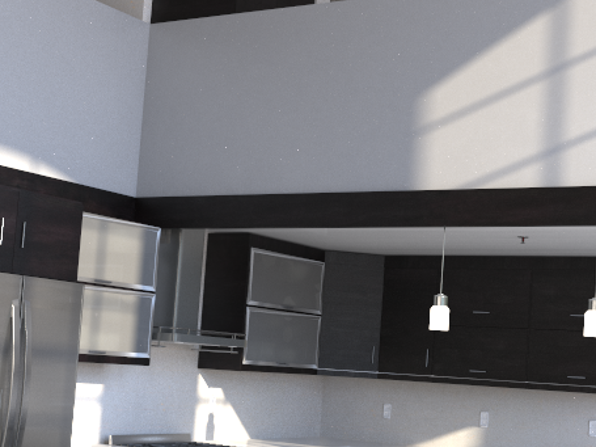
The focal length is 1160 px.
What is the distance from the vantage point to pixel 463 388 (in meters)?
8.40

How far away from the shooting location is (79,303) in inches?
234

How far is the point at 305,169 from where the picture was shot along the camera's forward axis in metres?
6.61

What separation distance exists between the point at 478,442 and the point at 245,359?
190cm

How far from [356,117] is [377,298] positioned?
2.34 meters

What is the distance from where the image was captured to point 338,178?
21.3 feet

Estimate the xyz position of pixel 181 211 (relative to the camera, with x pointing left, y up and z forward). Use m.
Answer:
(0.69, 0.07, 7.04)

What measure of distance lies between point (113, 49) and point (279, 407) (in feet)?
9.72

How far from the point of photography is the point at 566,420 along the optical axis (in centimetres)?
793

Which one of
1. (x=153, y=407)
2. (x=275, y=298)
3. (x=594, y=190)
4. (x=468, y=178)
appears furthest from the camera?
(x=275, y=298)

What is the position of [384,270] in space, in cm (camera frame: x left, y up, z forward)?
(-64, -35, 853)

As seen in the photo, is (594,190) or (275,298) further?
(275,298)

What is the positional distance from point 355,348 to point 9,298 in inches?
135

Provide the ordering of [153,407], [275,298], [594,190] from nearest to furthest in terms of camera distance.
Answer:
[594,190] < [153,407] < [275,298]

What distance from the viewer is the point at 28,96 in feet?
21.6

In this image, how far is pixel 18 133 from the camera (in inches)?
257

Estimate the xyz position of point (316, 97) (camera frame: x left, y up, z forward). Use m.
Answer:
(-0.11, 0.71, 6.64)

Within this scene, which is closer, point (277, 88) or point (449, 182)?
point (449, 182)

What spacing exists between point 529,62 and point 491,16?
0.35m

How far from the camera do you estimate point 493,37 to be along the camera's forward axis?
6068 mm

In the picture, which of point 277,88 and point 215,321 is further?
point 215,321

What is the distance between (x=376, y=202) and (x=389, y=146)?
318mm

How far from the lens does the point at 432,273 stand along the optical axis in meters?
8.30
